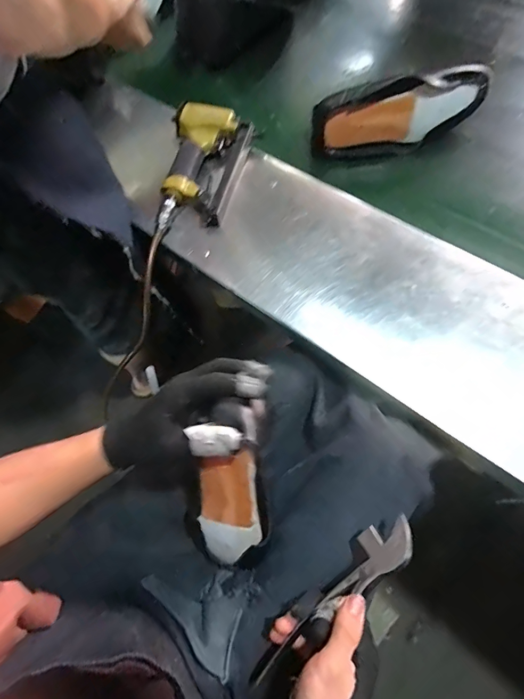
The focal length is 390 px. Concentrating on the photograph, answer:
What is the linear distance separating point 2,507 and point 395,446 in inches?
15.23

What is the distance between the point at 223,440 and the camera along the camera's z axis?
1.083 feet

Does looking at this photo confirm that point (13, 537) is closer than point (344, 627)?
No

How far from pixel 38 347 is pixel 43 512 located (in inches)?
46.28

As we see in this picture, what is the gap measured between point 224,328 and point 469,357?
0.564 m

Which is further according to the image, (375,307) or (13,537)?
(375,307)

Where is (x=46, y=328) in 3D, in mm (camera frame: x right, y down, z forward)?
(-747, -71, 1361)

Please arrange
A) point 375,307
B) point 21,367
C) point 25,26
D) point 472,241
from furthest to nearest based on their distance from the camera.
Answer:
point 21,367, point 472,241, point 375,307, point 25,26

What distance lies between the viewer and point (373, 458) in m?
0.423

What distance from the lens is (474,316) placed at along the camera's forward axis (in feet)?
1.583

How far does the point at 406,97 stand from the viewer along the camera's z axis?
59.0 cm

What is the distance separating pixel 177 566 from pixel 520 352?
0.472 m

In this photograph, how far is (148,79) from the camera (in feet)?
2.569

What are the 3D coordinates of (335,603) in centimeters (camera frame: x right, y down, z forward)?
(6.5, 22.5, 34.7)

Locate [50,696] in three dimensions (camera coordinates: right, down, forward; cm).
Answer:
(-14.0, 22.9, 25.9)

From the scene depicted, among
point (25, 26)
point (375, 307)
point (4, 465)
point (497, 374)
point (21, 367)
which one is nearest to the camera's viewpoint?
point (25, 26)

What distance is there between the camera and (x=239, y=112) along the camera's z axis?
813 millimetres

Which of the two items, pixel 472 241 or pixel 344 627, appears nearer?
pixel 344 627

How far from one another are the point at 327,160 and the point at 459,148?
0.206 meters

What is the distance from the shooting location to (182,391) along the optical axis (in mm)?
357

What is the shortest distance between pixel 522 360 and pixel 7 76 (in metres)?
0.634

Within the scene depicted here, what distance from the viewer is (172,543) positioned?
0.462 metres

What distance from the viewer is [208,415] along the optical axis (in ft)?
1.149
